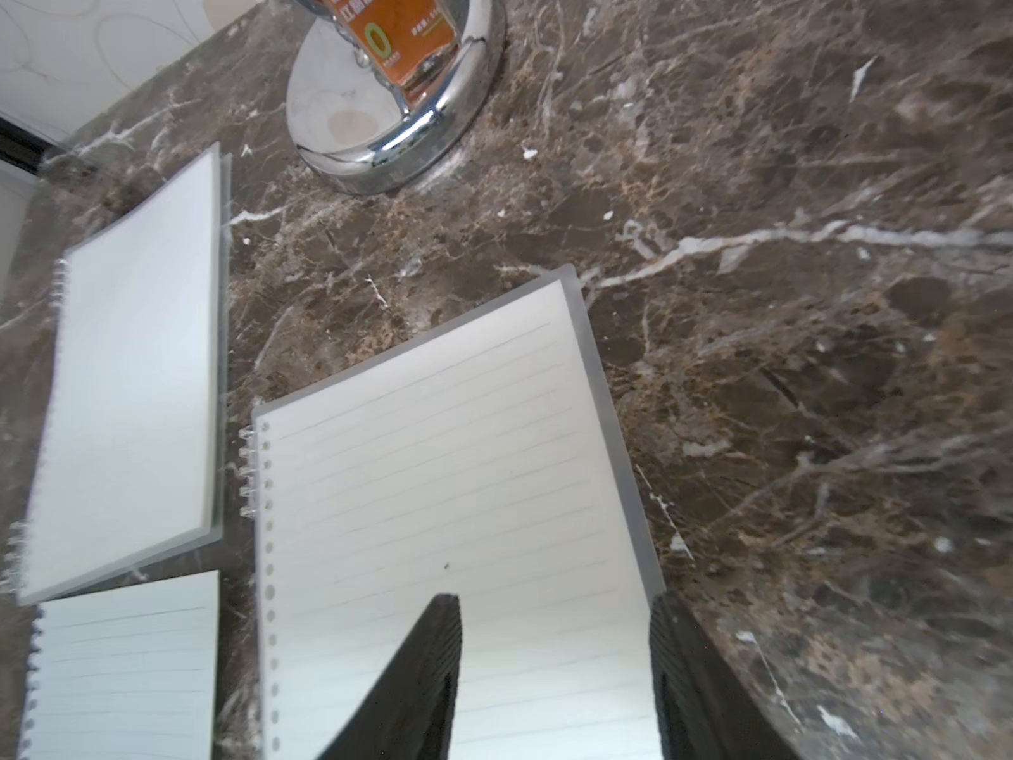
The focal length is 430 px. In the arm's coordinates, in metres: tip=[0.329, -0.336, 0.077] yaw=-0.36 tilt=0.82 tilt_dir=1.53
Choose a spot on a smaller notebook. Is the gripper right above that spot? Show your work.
Smaller notebook: at (120, 682)
Going straight down, the gripper lands at: (608, 583)
Error right in the picture ≈ -0.276 m
Error up in the picture ≈ -0.059 m
Picture right, in the arm's axes = (cos(yaw), sin(yaw)) = (cos(-0.36), sin(-0.36)) = (0.936, -0.352)
Picture up, in the arm's axes = (-sin(yaw), cos(yaw)) = (0.352, 0.936)
Move = error right × picture right + error up × picture up = -0.276 × (0.936, -0.352) + (-0.059) × (0.352, 0.936) = (-0.279, 0.042) m
Target = tip + move = (0.329, -0.336) + (-0.279, 0.042) = (0.050, -0.294) m
Length of the move = √((-0.279)² + 0.042²) = 0.282 m
Lined up (within 0.02 m)? 0.282 ≥ 0.02, so no
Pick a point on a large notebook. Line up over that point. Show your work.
Large notebook: at (445, 473)
Going straight down, the gripper lands at: (608, 583)
Error right in the picture ≈ -0.070 m
Error up in the picture ≈ 0.038 m
Picture right, in the arm's axes = (cos(yaw), sin(yaw)) = (cos(-0.36), sin(-0.36)) = (0.936, -0.352)
Picture up, in the arm's axes = (-sin(yaw), cos(yaw)) = (0.352, 0.936)
Move = error right × picture right + error up × picture up = -0.070 × (0.936, -0.352) + 0.038 × (0.352, 0.936) = (-0.052, 0.060) m
Target = tip + move = (0.329, -0.336) + (-0.052, 0.060) = (0.277, -0.276) m
Length of the move = √((-0.052)² + 0.060²) = 0.079 m
Lined up already (within 0.02 m)? 0.079 ≥ 0.02, so no
